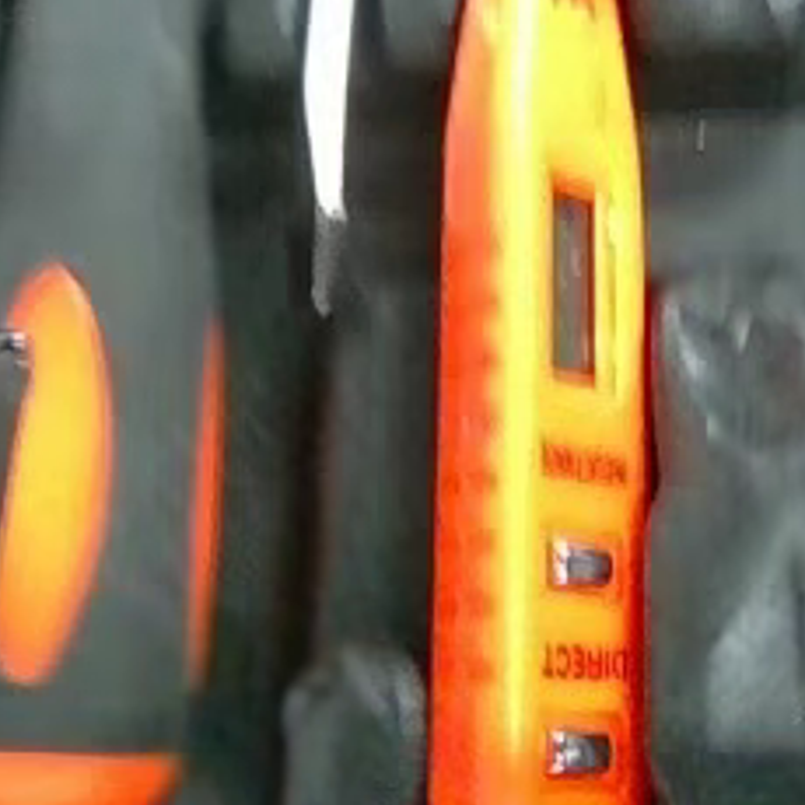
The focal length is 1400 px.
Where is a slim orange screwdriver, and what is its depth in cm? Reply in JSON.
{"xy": [537, 288], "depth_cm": 12.5}
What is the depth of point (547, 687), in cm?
11.7
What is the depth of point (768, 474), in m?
0.12
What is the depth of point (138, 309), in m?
0.13
